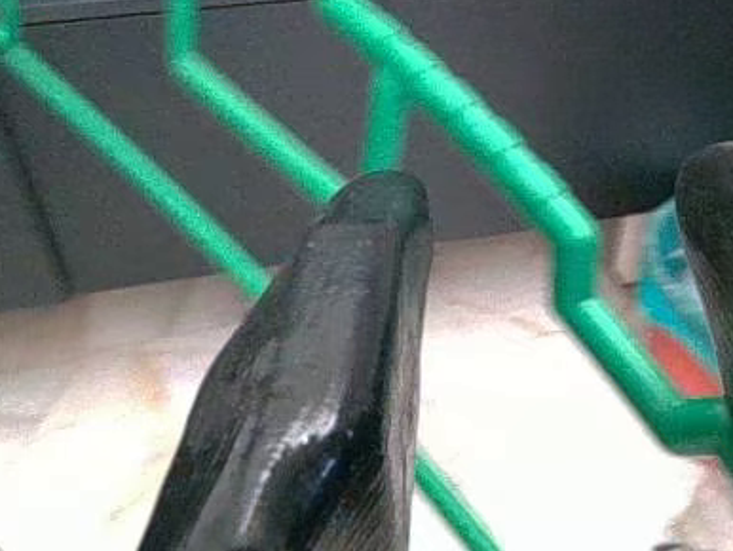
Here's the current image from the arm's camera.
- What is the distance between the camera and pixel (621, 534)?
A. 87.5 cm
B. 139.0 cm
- A
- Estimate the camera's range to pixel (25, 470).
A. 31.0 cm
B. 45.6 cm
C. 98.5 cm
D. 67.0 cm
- C
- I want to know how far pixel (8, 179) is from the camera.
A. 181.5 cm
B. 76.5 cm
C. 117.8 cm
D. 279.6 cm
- B
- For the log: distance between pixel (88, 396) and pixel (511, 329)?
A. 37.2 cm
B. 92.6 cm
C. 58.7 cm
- C
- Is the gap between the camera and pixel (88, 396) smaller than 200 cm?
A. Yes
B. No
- A
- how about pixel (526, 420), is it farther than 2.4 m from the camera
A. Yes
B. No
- B
